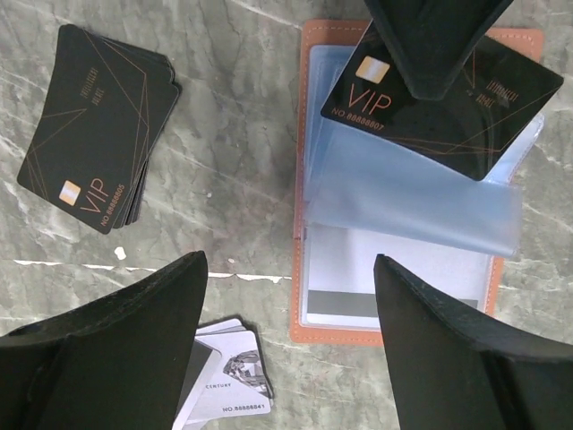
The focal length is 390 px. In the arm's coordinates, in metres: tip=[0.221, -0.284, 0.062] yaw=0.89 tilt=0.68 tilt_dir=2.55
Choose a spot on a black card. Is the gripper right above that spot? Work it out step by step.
Black card: pixel (460, 130)
Going straight down, the gripper lands at: (300, 232)
Offset right in the picture ~ 0.071 m
Offset up in the picture ~ 0.051 m
Picture right, in the arm's axes = (cos(yaw), sin(yaw)) = (cos(0.89), sin(0.89)) = (0.629, 0.777)
Picture up, in the arm's axes = (-sin(yaw), cos(yaw)) = (-0.777, 0.629)
Move = offset right * picture right + offset up * picture up = 0.071 * (0.629, 0.777) + 0.051 * (-0.777, 0.629) = (0.005, 0.087) m
New position = tip + move = (0.221, -0.284) + (0.005, 0.087) = (0.226, -0.197) m
Length of the move = sqrt(0.005**2 + 0.087**2) = 0.087 m
Lined up (within 0.02 m)? 0.087 >= 0.02, so no
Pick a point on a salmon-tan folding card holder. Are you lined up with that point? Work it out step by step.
Salmon-tan folding card holder: pixel (333, 308)
Going straight down, the gripper lands at: (300, 232)
Offset right in the picture ~ 0.017 m
Offset up in the picture ~ -0.040 m
Picture right, in the arm's axes = (cos(yaw), sin(yaw)) = (cos(0.89), sin(0.89)) = (0.629, 0.777)
Picture up, in the arm's axes = (-sin(yaw), cos(yaw)) = (-0.777, 0.629)
Move = offset right * picture right + offset up * picture up = 0.017 * (0.629, 0.777) + (-0.040) * (-0.777, 0.629) = (0.042, -0.012) m
New position = tip + move = (0.221, -0.284) + (0.042, -0.012) = (0.263, -0.296) m
Length of the move = sqrt(0.042**2 + (-0.012)**2) = 0.044 m
Lined up (within 0.02 m)? 0.044 >= 0.02, so no
